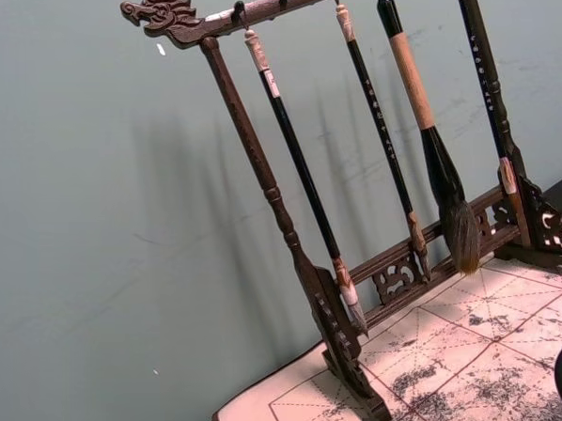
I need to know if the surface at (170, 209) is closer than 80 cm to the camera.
Yep.
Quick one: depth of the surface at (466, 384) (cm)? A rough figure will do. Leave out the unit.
28
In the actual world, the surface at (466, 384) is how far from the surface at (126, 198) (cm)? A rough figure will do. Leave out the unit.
32
